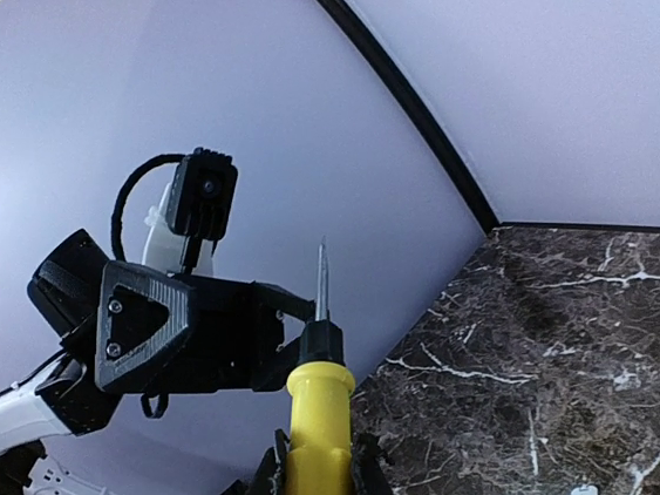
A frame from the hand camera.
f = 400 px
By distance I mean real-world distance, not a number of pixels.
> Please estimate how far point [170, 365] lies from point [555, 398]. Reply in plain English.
The Euclidean distance from point [170, 365] to point [555, 398] measures 41.5 cm.
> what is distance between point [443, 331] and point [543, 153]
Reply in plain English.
Point [443, 331] and point [543, 153] sit about 33.9 cm from each other.
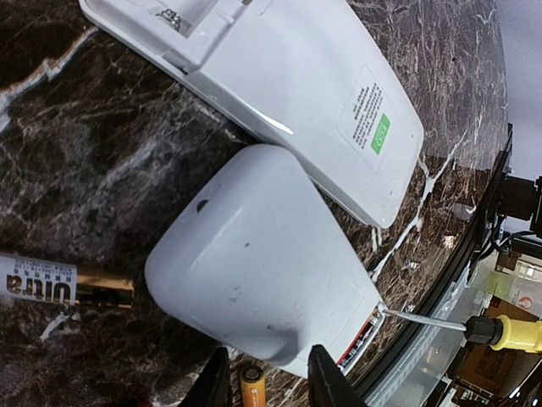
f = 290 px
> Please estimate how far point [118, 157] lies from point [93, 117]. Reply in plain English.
The Euclidean distance from point [118, 157] to point [93, 117] measures 1.2 cm.
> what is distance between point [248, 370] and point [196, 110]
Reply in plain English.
Point [248, 370] and point [196, 110] sit about 10.0 cm from each other.
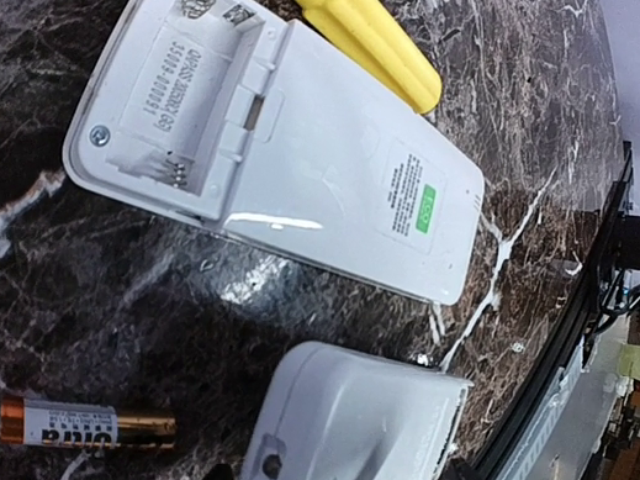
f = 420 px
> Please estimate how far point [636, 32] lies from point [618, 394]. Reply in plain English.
The Euclidean distance from point [636, 32] to point [618, 394] measures 64.9 cm.
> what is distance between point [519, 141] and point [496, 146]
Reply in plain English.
Point [519, 141] and point [496, 146] sit about 3.2 cm from each other.
